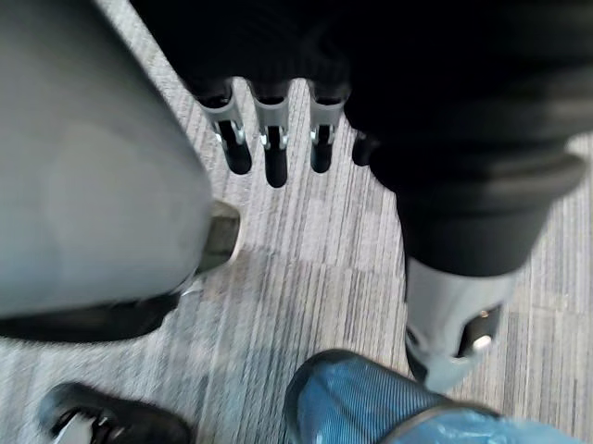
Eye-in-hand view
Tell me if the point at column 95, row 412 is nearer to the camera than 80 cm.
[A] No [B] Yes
[B]
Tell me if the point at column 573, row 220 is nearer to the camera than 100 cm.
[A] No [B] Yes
[B]
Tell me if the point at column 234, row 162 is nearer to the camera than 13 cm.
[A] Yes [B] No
[B]
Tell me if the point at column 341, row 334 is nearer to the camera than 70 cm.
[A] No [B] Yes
[B]
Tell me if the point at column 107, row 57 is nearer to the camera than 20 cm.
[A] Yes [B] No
[A]
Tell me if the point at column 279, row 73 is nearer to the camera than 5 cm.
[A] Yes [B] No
[B]
